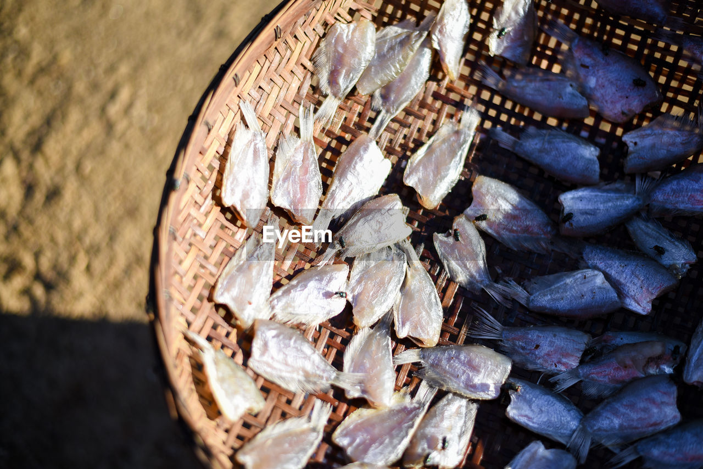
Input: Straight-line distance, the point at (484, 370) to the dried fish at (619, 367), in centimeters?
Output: 10.5cm.
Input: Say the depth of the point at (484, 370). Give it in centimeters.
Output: 42.7cm.
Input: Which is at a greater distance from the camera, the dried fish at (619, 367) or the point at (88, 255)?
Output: The point at (88, 255).
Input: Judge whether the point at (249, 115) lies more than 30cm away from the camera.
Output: Yes.
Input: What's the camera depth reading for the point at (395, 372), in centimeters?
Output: 43.1cm.
